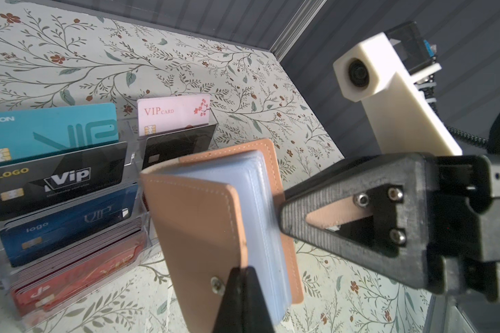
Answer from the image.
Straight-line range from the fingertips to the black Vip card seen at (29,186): 0.166 m.
